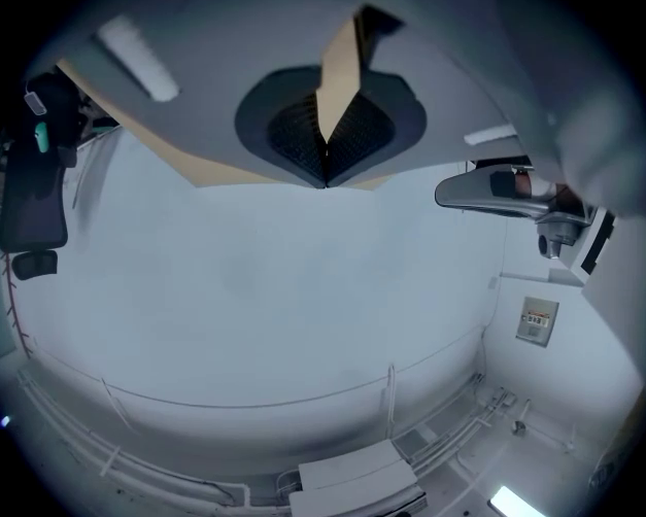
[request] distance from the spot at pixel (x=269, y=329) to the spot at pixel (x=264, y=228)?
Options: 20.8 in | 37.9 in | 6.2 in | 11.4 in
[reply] 20.8 in
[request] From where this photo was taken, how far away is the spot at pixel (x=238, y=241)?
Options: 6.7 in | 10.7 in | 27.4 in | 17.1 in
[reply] 27.4 in
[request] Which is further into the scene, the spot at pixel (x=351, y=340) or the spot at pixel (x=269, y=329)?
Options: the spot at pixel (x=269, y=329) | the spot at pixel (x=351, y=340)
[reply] the spot at pixel (x=351, y=340)
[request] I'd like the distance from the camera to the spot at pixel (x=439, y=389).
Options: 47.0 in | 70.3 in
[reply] 47.0 in
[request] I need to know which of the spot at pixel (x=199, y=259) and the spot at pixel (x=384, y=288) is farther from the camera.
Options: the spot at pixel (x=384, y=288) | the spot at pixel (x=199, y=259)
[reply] the spot at pixel (x=384, y=288)
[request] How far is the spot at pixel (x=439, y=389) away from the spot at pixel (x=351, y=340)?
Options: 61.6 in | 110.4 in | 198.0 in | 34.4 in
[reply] 61.6 in
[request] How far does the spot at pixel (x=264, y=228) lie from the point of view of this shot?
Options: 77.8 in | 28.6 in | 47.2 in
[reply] 28.6 in
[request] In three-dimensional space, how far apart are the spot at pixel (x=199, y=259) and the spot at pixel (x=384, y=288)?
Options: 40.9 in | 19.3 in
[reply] 40.9 in
